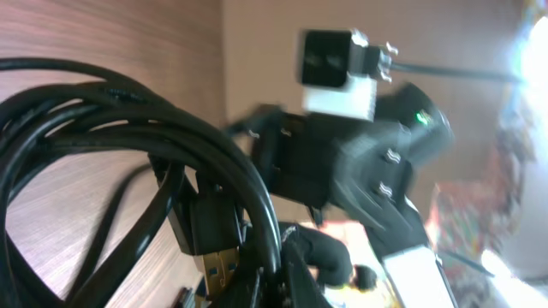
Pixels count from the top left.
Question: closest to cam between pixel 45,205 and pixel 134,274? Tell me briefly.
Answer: The nearer one is pixel 45,205.

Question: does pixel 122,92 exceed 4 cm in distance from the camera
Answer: yes

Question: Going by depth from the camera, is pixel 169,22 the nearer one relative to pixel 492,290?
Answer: yes

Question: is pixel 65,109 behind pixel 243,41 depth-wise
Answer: no

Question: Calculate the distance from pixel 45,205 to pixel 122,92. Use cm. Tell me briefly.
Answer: The distance is about 23.3 cm.

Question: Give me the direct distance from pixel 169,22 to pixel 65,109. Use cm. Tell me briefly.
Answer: Straight line: 44.6 cm.

